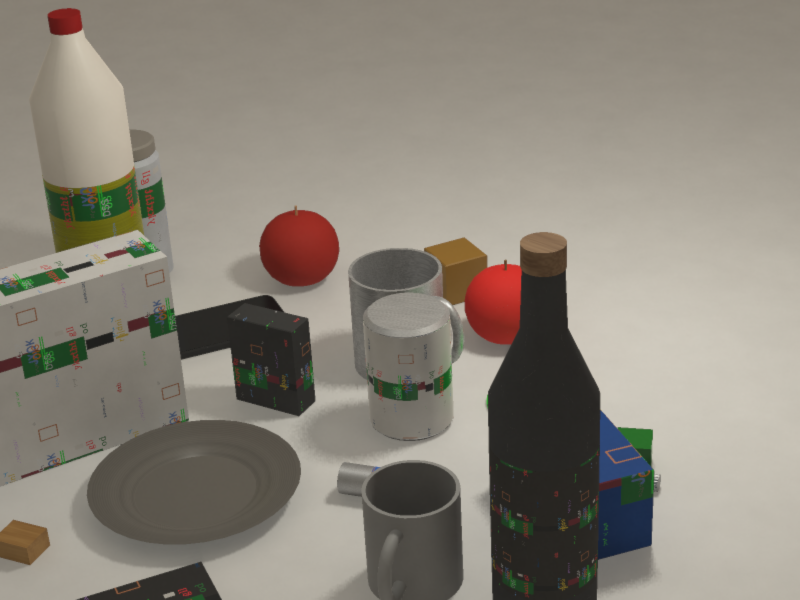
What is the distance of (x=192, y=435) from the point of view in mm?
1330

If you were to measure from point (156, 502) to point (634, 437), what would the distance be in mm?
396

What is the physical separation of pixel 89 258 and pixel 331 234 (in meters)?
0.329

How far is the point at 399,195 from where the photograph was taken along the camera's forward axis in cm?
177.1

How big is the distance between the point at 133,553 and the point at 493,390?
1.161ft

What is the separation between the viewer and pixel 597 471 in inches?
41.29

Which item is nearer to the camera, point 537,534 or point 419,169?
point 537,534

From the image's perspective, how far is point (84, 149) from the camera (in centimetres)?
143.4

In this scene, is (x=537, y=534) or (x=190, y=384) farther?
(x=190, y=384)

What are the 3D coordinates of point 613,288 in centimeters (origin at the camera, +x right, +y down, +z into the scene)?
(21.5, -1.2, 155.1)

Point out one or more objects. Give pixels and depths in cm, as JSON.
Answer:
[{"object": "block", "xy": [23, 542], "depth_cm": 120.0}, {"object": "bottle", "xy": [83, 140], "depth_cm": 142.9}]

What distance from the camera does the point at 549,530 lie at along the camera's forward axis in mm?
1044

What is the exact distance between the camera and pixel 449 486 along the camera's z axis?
45.16 inches

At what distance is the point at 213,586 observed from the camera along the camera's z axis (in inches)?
44.99

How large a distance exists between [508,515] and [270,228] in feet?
1.933

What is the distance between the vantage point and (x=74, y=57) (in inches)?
55.70

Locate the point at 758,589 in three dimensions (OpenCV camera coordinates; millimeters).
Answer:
(264, 214, 1135)

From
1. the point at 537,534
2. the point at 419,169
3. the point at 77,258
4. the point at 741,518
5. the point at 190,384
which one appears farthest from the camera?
the point at 419,169
